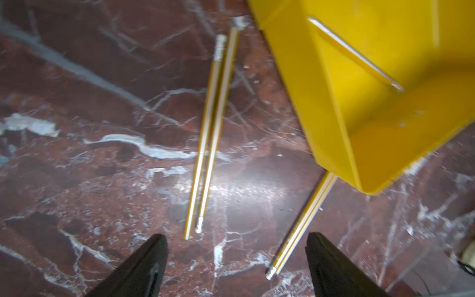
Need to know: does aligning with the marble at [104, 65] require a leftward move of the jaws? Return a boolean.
true

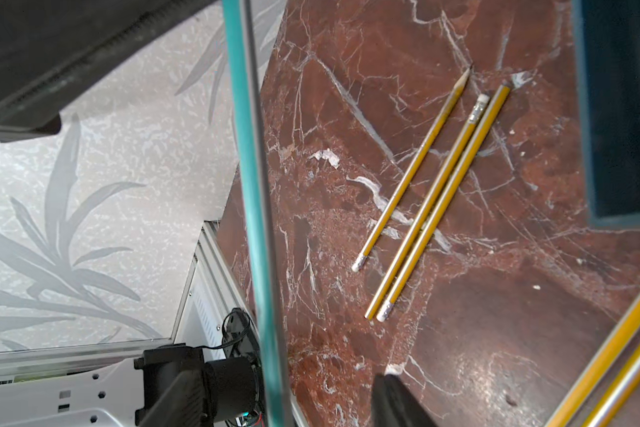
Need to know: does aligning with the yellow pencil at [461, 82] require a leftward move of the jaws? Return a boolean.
false

